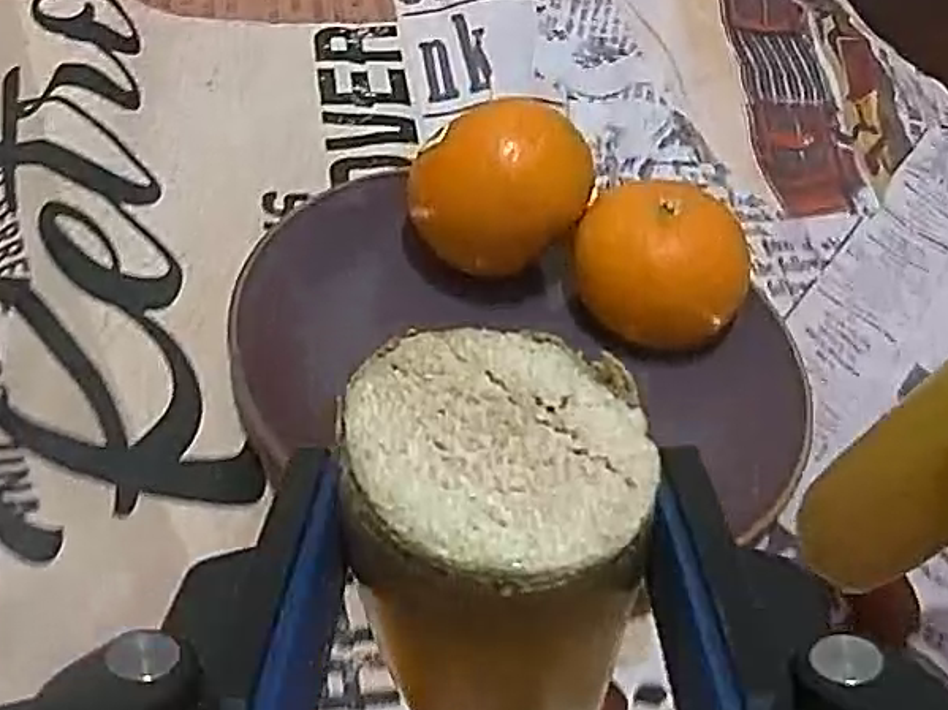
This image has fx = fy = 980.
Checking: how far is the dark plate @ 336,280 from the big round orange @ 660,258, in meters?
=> 0.112 meters
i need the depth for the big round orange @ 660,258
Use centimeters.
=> 33.0 centimeters
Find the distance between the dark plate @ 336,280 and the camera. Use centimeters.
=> 33.6 centimeters
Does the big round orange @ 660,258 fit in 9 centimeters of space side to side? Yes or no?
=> Yes
